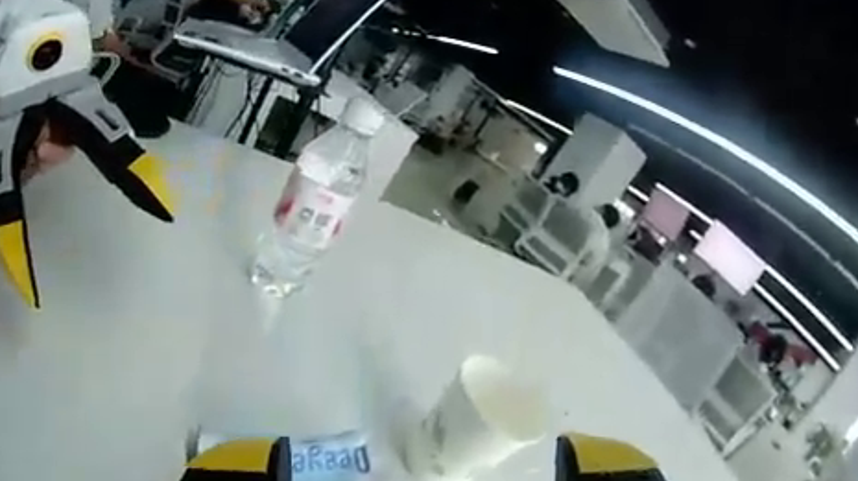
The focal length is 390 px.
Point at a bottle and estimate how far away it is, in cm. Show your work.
Location: (325, 185)
Endpoints: (288, 181), (348, 211)
Apparent span = √((348 - 288)² + (211 - 181)²) = 67 px
Real span ≈ 5.2 cm
Distance = focal length × real span / apparent span = 390 × 5.2 / 67 = 30.3 cm
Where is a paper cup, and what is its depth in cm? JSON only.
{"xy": [488, 415], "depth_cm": 21.1}
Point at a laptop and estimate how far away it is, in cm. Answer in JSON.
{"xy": [309, 52], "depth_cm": 59.8}
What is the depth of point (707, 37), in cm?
205.6
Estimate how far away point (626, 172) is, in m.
4.650
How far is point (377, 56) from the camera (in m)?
4.779
